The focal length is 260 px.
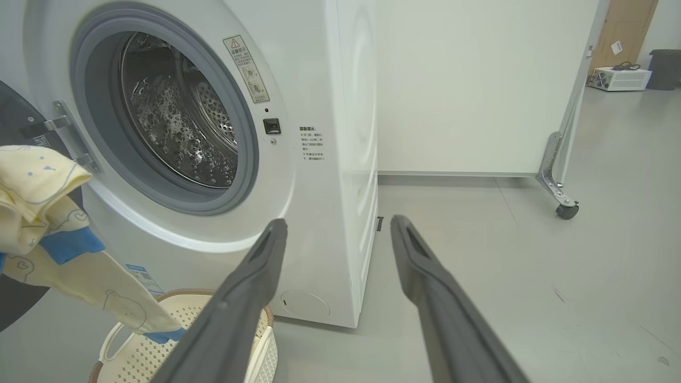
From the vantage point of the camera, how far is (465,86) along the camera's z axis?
0.836m

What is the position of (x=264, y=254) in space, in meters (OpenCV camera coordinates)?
(-0.024, 0.021, 0.086)

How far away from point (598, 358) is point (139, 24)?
0.927 m

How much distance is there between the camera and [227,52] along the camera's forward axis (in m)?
0.318

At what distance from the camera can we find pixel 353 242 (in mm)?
463

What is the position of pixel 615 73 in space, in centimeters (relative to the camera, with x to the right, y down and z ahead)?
(216.8, -92.0, 195.5)

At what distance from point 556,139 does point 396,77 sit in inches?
22.62

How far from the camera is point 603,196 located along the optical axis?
0.891m

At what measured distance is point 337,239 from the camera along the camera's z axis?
0.419 m

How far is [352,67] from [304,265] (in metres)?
0.335

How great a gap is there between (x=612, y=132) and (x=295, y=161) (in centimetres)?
180.1

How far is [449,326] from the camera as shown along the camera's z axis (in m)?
0.067

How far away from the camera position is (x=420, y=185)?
1.074 m

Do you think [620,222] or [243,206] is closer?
[243,206]

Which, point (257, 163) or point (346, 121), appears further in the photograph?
point (257, 163)

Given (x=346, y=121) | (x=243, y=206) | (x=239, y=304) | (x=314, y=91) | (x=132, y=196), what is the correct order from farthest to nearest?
(x=132, y=196) > (x=243, y=206) > (x=346, y=121) > (x=314, y=91) > (x=239, y=304)

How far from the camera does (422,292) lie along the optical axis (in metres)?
0.079

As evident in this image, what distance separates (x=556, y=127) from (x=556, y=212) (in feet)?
0.918

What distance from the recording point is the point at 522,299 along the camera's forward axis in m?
0.602

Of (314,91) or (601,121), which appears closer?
(314,91)

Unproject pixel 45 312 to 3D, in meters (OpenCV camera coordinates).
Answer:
(-0.826, 0.345, 0.698)

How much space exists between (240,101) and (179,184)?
28.1 centimetres

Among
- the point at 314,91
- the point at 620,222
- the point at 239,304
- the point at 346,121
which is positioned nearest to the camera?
the point at 239,304
